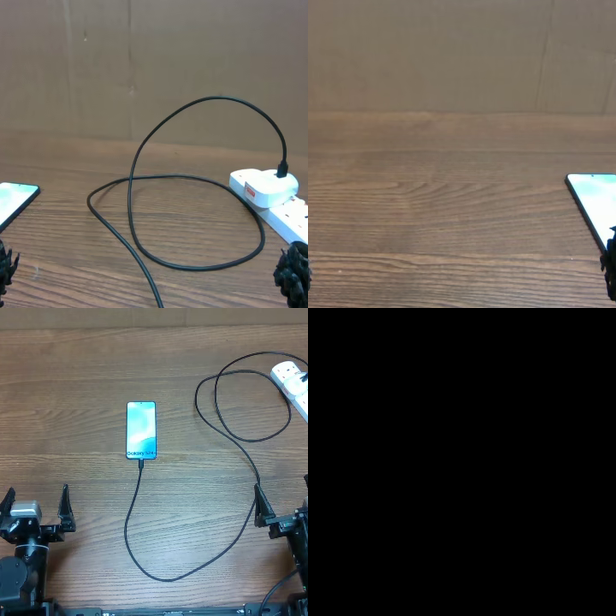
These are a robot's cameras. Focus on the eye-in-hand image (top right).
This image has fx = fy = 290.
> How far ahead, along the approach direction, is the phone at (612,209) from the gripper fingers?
0.208 metres
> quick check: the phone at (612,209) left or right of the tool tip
right
